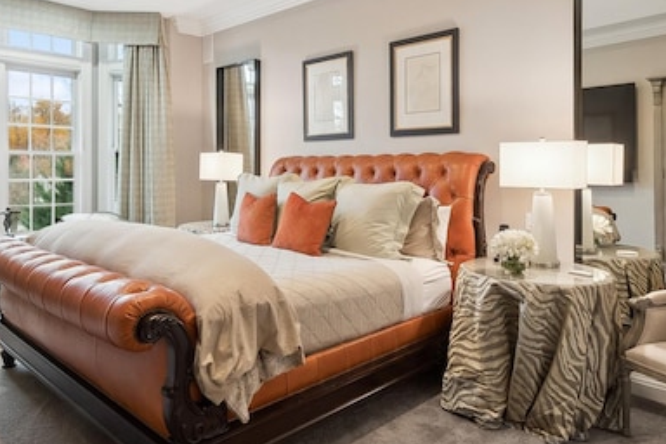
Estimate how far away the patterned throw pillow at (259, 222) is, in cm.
347.7
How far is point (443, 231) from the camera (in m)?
3.151
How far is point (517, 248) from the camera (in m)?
2.514
